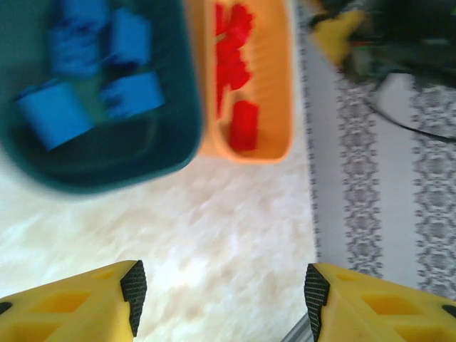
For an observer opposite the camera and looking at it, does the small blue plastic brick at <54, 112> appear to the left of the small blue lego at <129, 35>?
no
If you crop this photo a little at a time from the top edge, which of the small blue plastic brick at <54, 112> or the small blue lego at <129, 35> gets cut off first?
the small blue lego
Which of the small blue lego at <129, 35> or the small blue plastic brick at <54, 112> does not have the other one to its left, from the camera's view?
the small blue plastic brick
